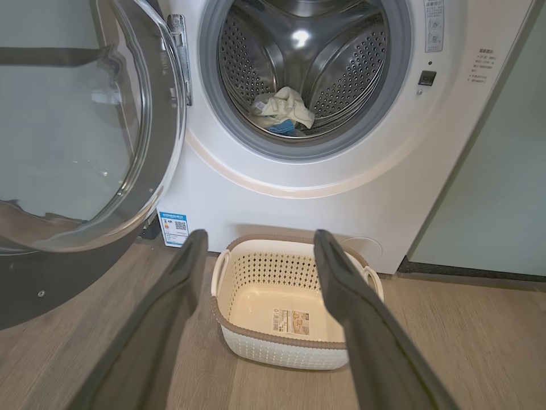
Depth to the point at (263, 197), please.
Around 60.0 cm.

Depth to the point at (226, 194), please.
Around 60.6 cm.

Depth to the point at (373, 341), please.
Around 6.3 cm.

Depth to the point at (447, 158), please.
Around 50.7 cm.

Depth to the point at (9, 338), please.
Around 54.7 cm.

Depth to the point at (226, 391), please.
Around 50.6 cm.

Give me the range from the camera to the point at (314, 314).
The depth is 63.8 cm.

